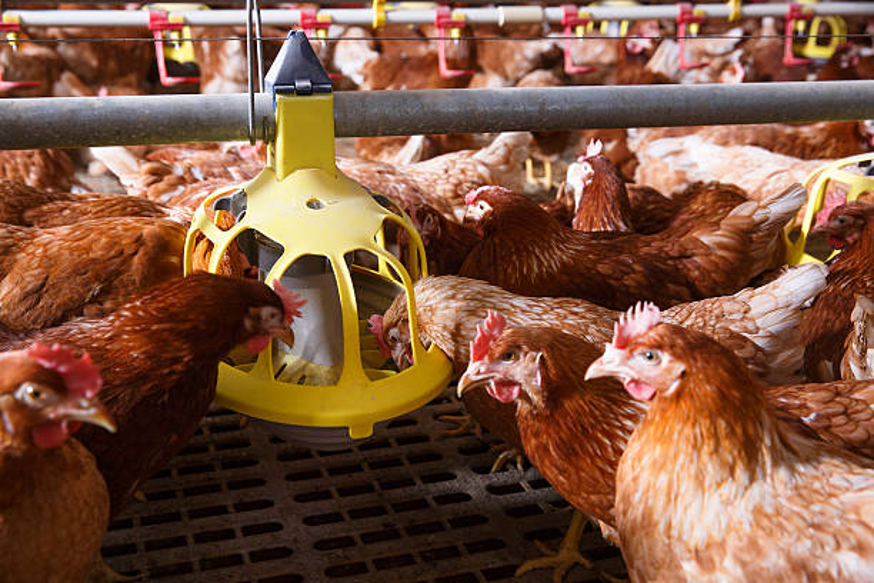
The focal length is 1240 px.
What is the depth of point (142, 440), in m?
1.09
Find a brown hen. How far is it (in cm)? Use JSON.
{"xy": [594, 325], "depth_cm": 127.3}
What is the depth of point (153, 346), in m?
1.09
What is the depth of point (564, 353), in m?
1.13
